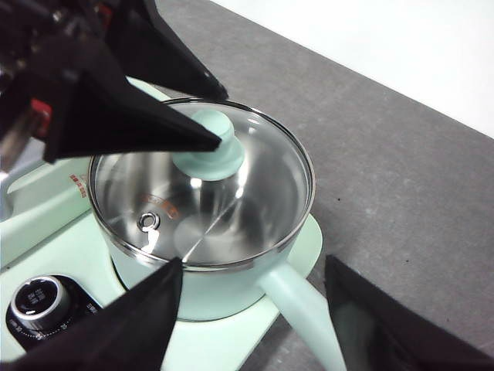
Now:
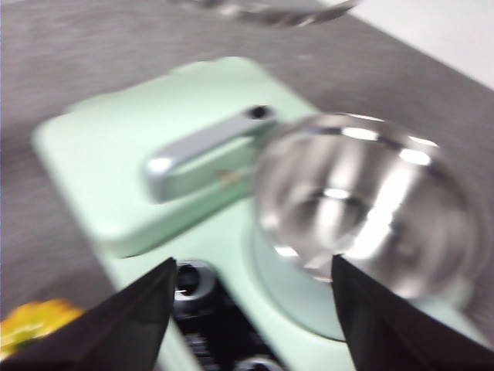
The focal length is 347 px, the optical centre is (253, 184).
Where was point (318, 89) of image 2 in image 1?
hidden
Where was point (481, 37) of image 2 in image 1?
[332, 27]
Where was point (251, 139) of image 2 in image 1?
hidden
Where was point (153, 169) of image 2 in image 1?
out of view
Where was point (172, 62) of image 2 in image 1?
hidden
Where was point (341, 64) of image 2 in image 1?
[212, 60]
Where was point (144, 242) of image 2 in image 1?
out of view
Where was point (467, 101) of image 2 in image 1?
[327, 86]
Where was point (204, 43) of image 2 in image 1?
hidden
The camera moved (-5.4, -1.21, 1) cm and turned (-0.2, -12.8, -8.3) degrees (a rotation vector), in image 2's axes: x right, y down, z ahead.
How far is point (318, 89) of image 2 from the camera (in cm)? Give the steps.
In image 1: hidden, so can't triangulate
Depth by eye ≈ 55.3 cm
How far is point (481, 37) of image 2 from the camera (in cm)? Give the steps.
In image 1: (332, 27)
Lens distortion: small
With the camera's turn undone = (332, 27) rotated by (0.2, 12.8, 8.3) degrees = (444, 32)
Shift in x = 444 - 481 = -37 px
Pixels from centre = 444 - 253 = 191 px
Depth = (focal length * move right - pixels from centre * move ahead) / shift = (347 * (-5.4) - 191 * 1) / (-37) = (-1873.8 - 191) / (-37) = -2064.8 / (-37) = 55.8 cm
